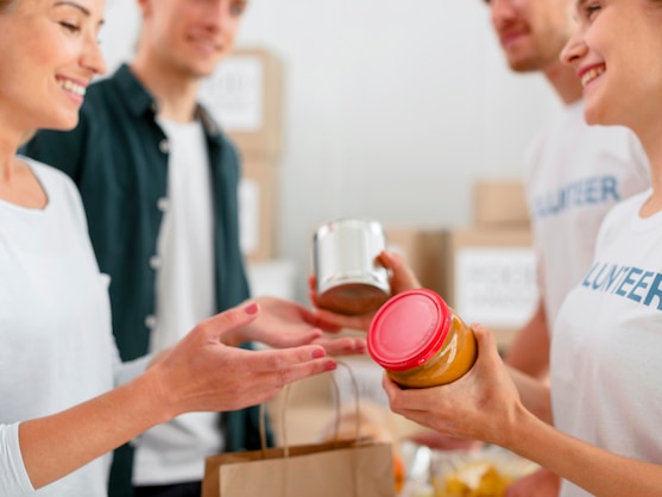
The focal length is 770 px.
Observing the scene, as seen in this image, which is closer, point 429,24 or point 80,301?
point 80,301

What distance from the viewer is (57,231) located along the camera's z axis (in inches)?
43.3

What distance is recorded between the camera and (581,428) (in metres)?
1.01

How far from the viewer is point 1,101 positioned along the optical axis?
1044 millimetres

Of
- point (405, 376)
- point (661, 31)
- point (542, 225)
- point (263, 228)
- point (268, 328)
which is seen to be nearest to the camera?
point (405, 376)

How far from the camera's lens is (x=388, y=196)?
301 cm

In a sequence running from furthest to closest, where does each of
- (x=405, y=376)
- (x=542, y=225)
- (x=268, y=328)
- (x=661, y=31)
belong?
1. (x=542, y=225)
2. (x=268, y=328)
3. (x=661, y=31)
4. (x=405, y=376)

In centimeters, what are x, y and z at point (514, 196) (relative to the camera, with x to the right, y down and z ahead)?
(59, -17, 249)

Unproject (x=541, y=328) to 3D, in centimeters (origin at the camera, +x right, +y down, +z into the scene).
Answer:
(46, 18, 169)

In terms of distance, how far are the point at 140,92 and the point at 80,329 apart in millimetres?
800

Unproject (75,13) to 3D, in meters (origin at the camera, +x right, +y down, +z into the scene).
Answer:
(-0.35, -0.32, 1.07)

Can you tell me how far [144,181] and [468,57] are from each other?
5.66 feet

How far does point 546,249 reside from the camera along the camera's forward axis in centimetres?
161

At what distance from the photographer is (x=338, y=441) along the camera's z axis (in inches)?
42.6

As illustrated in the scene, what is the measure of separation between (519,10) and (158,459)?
119 centimetres

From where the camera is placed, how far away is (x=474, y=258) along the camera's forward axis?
244 centimetres

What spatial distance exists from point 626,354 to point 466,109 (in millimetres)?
2194

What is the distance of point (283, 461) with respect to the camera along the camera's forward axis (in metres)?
1.01

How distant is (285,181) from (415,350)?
228cm

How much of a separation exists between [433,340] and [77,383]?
1.76 feet

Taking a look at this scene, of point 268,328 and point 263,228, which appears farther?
point 263,228

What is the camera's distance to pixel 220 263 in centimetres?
171
